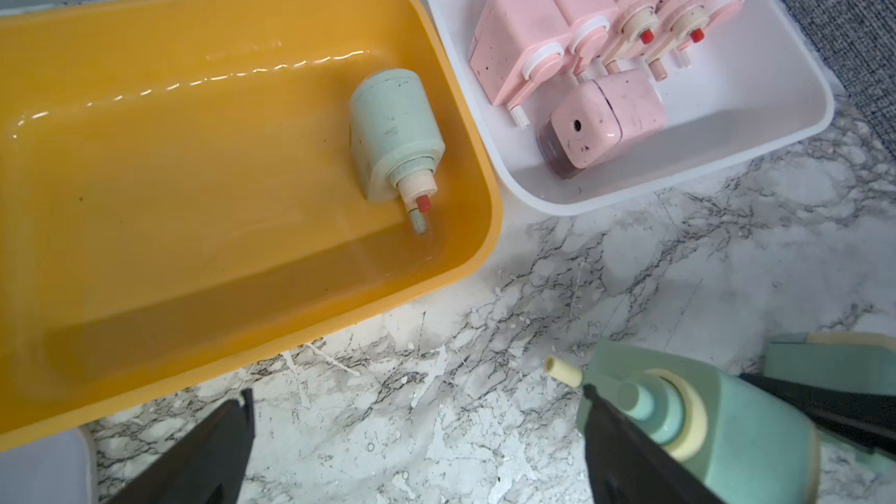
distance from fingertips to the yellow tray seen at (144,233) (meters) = 0.265
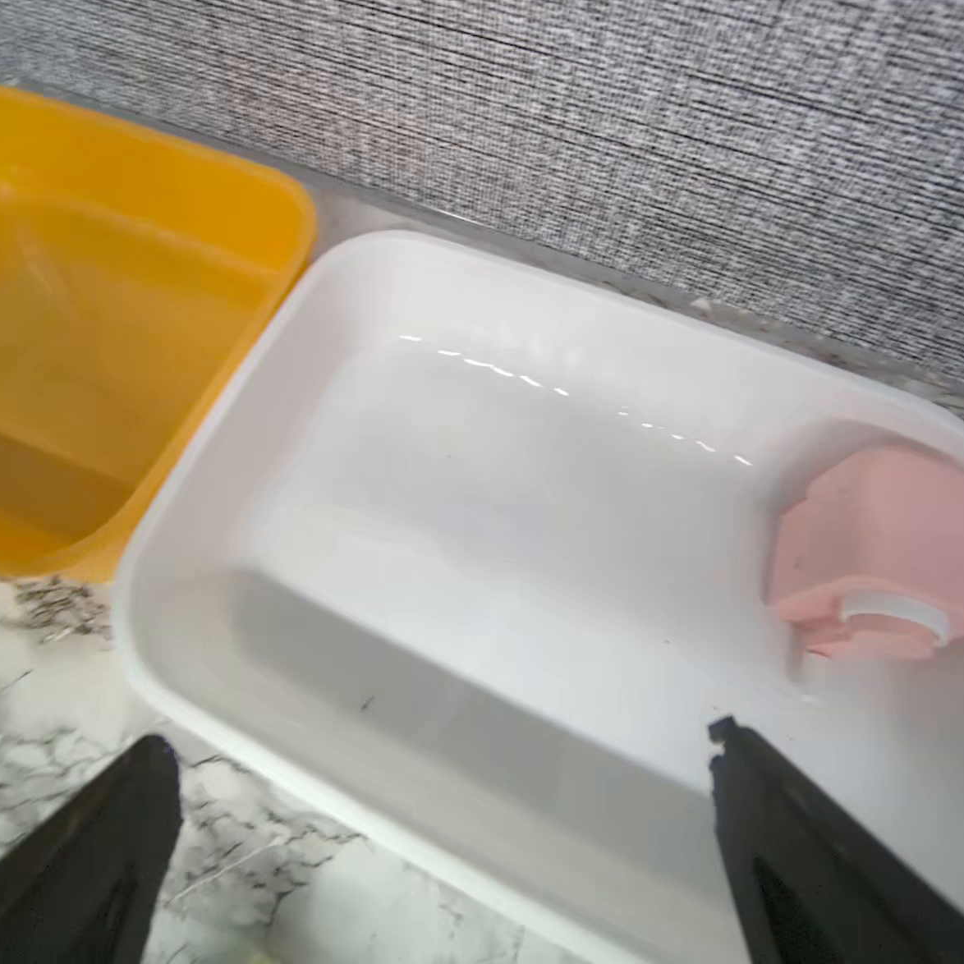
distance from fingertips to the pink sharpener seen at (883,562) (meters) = 0.212
